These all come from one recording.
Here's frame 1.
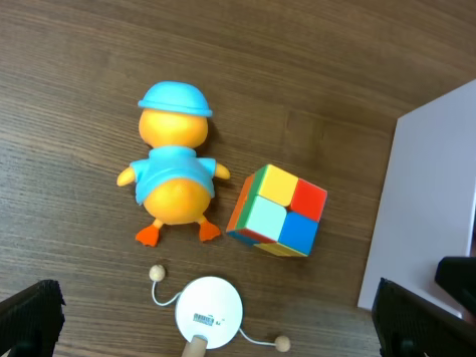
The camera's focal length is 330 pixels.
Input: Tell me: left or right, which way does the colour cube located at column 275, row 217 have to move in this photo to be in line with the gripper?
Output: left
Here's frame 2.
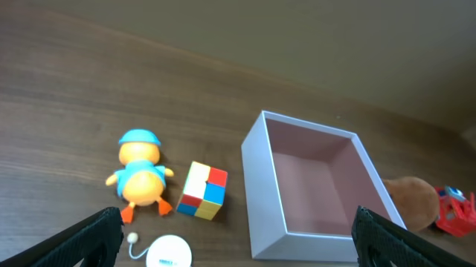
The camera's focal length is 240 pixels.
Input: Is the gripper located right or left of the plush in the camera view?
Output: left
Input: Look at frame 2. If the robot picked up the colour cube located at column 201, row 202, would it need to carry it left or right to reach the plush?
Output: right
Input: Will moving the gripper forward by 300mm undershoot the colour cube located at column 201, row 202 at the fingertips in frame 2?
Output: Nope
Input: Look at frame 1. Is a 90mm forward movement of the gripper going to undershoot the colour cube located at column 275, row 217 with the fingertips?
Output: Yep
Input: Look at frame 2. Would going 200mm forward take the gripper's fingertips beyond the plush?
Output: Nope
